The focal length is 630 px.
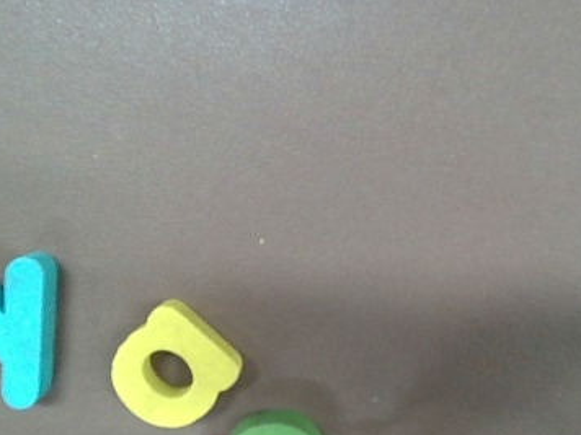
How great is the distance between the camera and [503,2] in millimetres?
136

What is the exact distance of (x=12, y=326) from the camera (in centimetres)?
14.4

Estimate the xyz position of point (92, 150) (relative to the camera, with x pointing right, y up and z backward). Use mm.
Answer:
(-44, 15, -147)

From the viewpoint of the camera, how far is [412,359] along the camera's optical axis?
0.145m

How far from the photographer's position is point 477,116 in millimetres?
139

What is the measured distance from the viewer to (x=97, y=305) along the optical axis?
151 mm

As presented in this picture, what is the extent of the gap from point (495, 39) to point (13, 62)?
107 millimetres

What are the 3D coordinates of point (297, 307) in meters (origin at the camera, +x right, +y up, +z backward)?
(0.002, -0.021, -0.146)

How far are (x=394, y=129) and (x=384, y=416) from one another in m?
0.067

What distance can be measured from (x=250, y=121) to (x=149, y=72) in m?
0.025

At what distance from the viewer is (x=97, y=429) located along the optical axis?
15.4 cm

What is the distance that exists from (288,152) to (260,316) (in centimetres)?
3.9

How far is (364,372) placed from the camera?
146mm

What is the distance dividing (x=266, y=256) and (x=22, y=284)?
5.4 cm

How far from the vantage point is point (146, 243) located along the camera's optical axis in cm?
14.8

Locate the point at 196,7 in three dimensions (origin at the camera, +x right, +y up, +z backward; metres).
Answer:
(-0.020, 0.046, -0.142)

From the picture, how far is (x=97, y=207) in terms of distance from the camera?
0.148 metres

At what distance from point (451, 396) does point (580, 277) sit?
4.1cm
